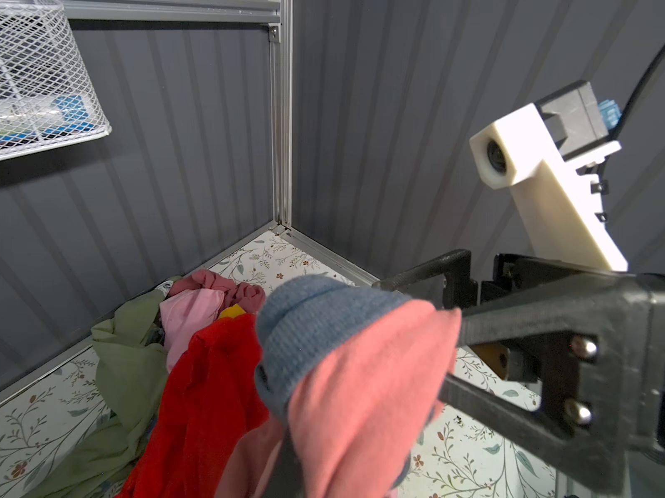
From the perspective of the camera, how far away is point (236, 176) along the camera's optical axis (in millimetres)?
645

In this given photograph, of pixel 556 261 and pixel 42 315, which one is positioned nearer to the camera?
pixel 556 261

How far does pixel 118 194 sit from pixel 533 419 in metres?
0.571

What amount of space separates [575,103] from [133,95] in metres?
0.522

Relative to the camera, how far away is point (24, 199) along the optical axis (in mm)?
358

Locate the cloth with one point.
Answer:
[356, 389]

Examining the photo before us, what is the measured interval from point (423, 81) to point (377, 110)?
9.4 centimetres

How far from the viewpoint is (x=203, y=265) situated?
65.4 centimetres

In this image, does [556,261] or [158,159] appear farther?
[158,159]

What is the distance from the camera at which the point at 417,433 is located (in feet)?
0.231

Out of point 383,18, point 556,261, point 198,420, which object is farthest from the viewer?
point 383,18

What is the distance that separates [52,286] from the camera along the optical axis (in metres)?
0.428

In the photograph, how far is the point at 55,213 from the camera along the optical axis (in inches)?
15.44

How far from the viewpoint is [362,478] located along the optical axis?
61 mm

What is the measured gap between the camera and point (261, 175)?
2.338 feet

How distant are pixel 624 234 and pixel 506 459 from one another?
0.351 metres

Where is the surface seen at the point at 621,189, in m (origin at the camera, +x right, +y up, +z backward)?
(0.387, 0.075, -0.394)

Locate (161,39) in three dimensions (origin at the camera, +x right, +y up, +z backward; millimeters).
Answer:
(-259, 296, -411)
